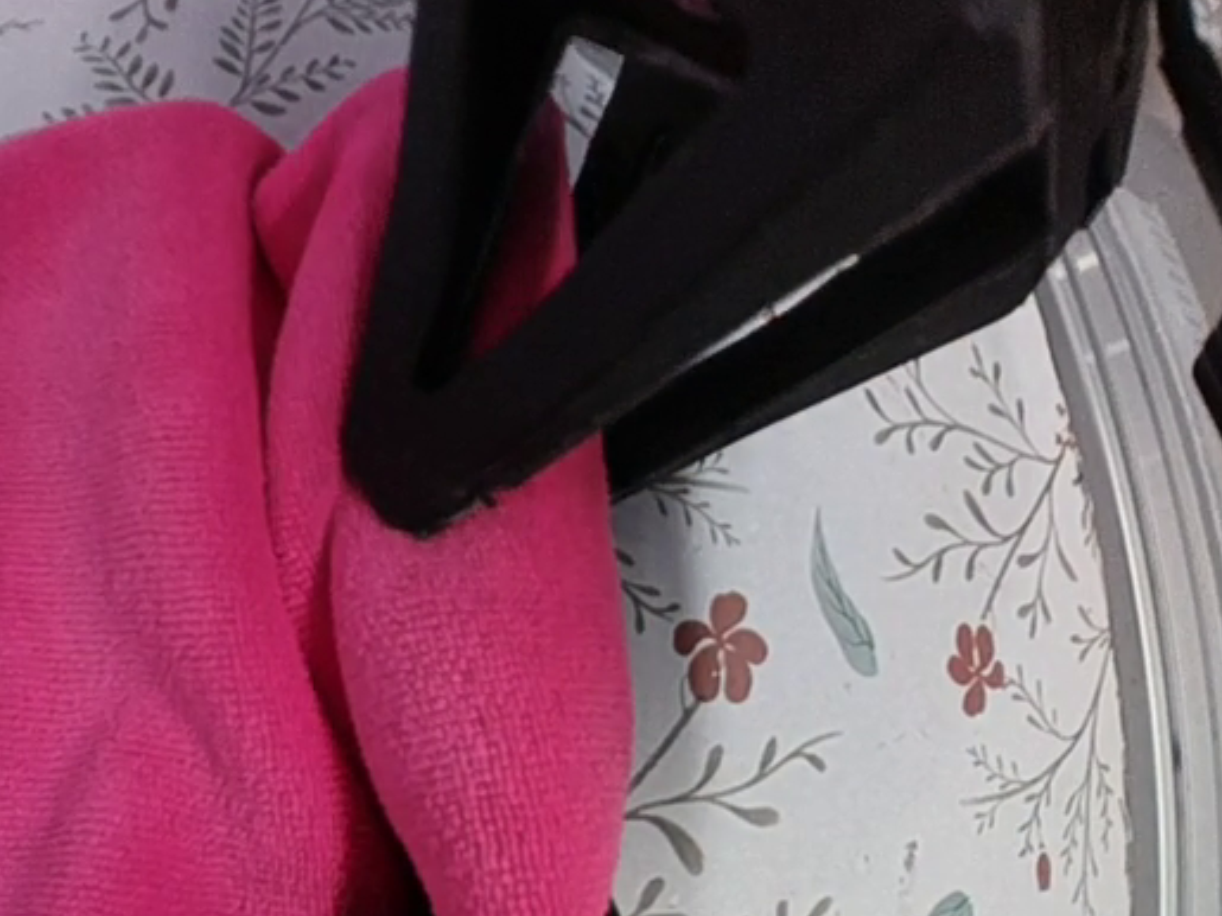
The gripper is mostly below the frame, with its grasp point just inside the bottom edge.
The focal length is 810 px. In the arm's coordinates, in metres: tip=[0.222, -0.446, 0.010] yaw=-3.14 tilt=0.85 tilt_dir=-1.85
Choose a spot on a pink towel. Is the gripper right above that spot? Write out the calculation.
Pink towel: pixel (129, 720)
Going straight down, the gripper lands at: (517, 898)
Error right in the image ≈ -0.048 m
Error up in the image ≈ 0.020 m
Image right, in the arm's axes = (cos(yaw), sin(yaw)) = (cos(-3.14), sin(-3.14)) = (-1.000, -0.002)
Image up, in the arm's axes = (-sin(yaw), cos(yaw)) = (0.002, -1.000)
Move = error right * image right + error up * image up = -0.048 * (-1.000, -0.002) + 0.020 * (0.002, -1.000) = (0.048, -0.020) m
Goal = tip + move = (0.222, -0.446) + (0.048, -0.020) = (0.270, -0.466) m
Length of the move = sqrt(0.048^2 + (-0.020)^2) = 0.052 m
Lined up (within 0.02 m)? 0.052 >= 0.02, so no
